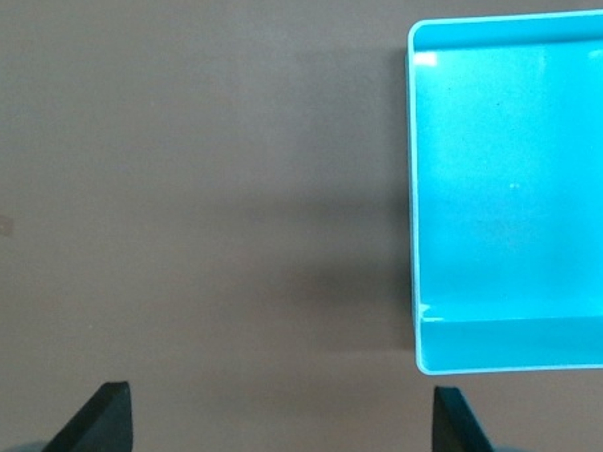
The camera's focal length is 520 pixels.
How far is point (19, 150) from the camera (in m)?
0.56
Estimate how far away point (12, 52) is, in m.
0.55
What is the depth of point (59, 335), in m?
0.60
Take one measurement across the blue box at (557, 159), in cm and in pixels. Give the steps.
Physical size: about 32.0 cm
Edges: (554, 14), (563, 367)
Size in the image = sqrt((563 - 554)^2 + (367 - 14)^2) = 353 px
